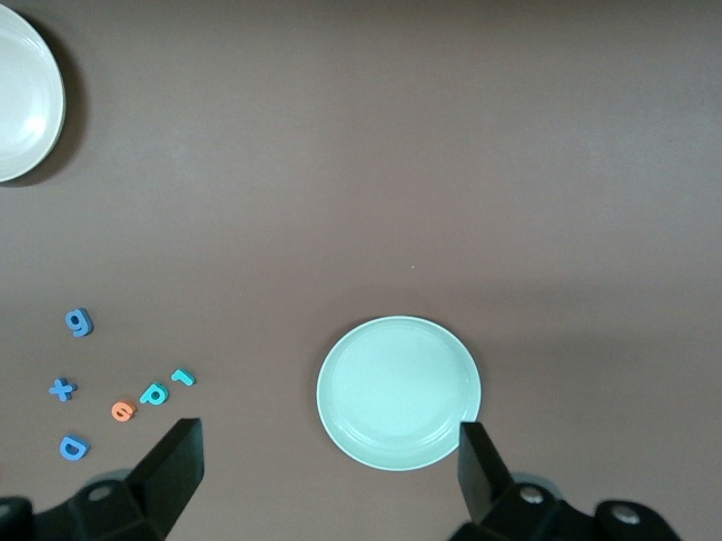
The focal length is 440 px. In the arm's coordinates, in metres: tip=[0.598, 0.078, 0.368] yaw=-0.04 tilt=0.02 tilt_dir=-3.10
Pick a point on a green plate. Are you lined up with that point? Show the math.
Green plate: at (398, 393)
Spot straight below the gripper: (359, 285)
Offset right in the picture ≈ 0.047 m
Offset up in the picture ≈ -0.138 m
Picture right, in the arm's axes = (cos(yaw), sin(yaw)) = (cos(-0.04), sin(-0.04)) = (0.999, -0.040)
Picture up, in the arm's axes = (-sin(yaw), cos(yaw)) = (0.040, 0.999)
Move = offset right × picture right + offset up × picture up = 0.047 × (0.999, -0.040) + (-0.138) × (0.040, 0.999) = (0.041, -0.140) m
Goal = tip + move = (0.598, 0.078) + (0.041, -0.140) = (0.639, -0.062) m
Length of the move = √(0.041² + (-0.140)²) = 0.146 m
Lined up (within 0.02 m)? 0.146 ≥ 0.02, so no
